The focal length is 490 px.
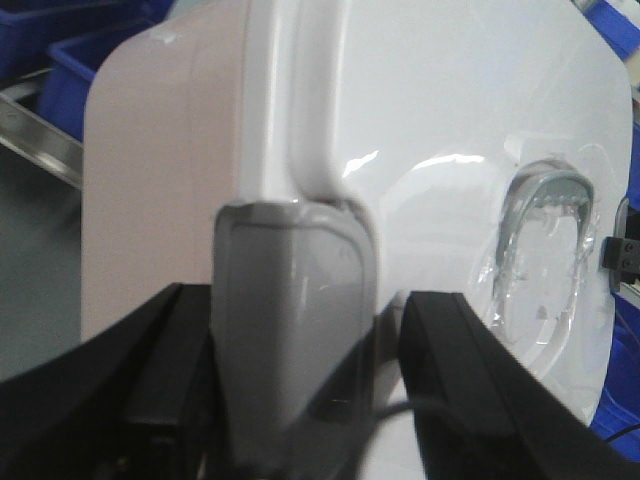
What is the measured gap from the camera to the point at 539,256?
18.6 cm

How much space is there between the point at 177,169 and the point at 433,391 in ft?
0.294

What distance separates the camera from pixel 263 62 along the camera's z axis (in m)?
0.107

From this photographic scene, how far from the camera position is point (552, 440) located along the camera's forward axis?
6.3cm

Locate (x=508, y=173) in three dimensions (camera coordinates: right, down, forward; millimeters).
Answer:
(65, -15, 158)

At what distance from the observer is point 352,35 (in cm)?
10.6

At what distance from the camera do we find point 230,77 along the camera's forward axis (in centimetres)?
11.3

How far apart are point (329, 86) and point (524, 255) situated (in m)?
0.110

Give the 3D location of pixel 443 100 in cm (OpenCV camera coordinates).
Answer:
(3.5, -3.1, 12.7)

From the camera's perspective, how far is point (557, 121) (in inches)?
7.31

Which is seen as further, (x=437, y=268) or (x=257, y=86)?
(x=437, y=268)

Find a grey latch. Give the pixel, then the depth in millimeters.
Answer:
(289, 249), 91 millimeters

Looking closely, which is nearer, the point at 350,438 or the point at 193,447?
the point at 193,447

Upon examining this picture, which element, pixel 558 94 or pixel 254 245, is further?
pixel 558 94

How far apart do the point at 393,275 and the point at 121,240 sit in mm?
97

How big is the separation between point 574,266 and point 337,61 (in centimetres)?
16.8

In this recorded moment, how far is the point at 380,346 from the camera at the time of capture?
0.371 feet

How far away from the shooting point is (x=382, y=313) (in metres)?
0.116
